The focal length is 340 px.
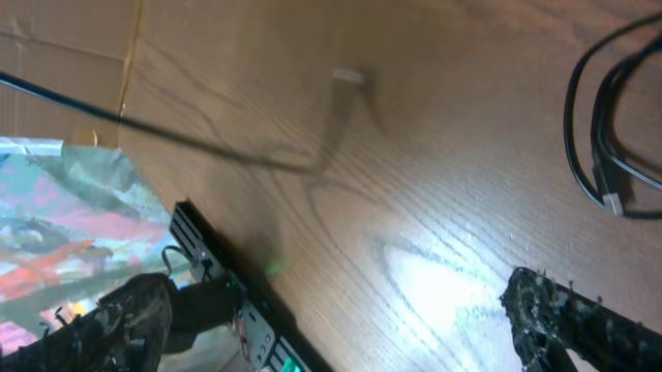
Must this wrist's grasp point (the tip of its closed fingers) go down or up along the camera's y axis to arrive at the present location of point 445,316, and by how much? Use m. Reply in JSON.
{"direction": "down", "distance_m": 0.082}

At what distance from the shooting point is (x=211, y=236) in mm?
523

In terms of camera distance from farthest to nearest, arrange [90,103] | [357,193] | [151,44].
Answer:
[90,103]
[151,44]
[357,193]

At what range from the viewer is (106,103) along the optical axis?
748 mm

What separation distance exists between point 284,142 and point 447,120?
0.672 feet

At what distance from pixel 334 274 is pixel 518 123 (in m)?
0.23

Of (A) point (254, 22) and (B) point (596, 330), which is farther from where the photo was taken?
(A) point (254, 22)

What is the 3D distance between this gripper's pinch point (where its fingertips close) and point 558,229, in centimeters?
22.1

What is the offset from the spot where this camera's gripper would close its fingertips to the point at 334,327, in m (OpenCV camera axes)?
(0.008, 0.126, 0.281)

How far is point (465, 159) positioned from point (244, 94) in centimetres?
32.0

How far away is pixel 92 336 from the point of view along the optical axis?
0.07m

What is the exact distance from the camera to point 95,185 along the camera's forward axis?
32.66 inches

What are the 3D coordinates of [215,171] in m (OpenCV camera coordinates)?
(-0.175, -0.021, 0.524)

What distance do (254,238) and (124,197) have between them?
0.62m

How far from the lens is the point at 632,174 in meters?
0.21

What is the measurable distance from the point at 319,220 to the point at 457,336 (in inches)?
7.15

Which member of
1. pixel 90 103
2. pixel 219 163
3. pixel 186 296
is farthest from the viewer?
pixel 90 103

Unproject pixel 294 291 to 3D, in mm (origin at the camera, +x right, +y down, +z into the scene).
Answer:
(-41, 134, 416)

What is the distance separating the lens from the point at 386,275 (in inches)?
13.07

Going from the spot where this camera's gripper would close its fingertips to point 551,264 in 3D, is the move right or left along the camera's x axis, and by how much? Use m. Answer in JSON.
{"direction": "right", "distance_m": 0.164}

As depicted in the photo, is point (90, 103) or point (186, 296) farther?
point (90, 103)

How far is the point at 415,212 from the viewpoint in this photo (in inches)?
12.24

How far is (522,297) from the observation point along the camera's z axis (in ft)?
0.27

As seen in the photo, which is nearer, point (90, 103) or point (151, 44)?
point (151, 44)

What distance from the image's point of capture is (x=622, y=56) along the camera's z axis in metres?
0.21

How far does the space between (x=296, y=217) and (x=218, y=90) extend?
0.25 metres

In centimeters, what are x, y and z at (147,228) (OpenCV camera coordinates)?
(-53.8, 13.3, 99.5)
